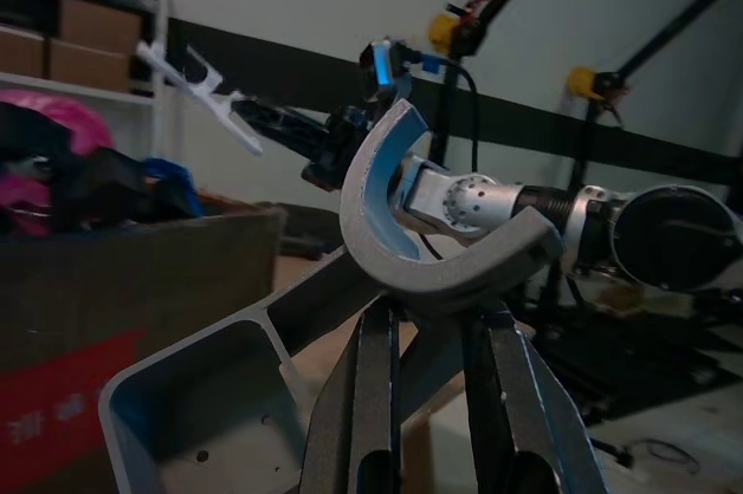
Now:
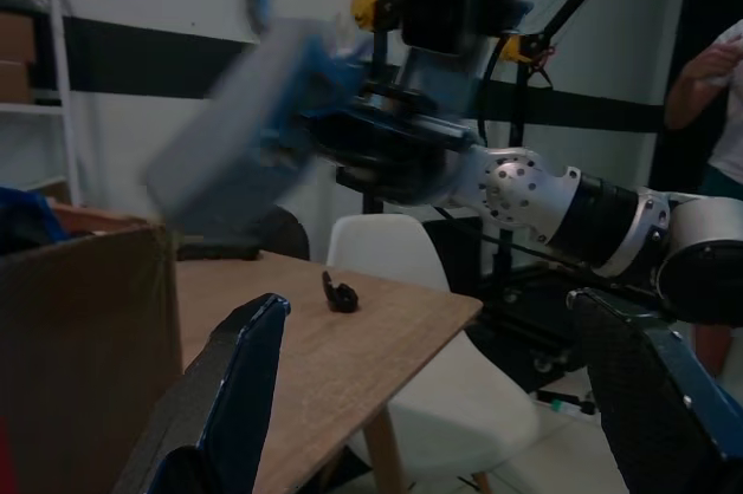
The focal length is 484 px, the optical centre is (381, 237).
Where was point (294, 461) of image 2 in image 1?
hidden
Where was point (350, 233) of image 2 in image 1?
hidden
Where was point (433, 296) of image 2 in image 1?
hidden
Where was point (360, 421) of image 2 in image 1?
[417, 423]
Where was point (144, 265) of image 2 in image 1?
[257, 247]
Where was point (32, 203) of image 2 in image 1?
[177, 180]
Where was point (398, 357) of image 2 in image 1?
hidden
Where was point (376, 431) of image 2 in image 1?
[413, 445]
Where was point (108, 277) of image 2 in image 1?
[229, 252]
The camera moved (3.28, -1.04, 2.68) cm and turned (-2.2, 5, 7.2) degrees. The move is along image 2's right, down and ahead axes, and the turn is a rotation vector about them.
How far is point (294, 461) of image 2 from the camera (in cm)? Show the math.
In image 1: hidden, so can't triangulate
Estimated depth: about 35.5 cm
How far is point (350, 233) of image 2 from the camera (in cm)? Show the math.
In image 1: hidden, so can't triangulate
Estimated depth: about 107.5 cm
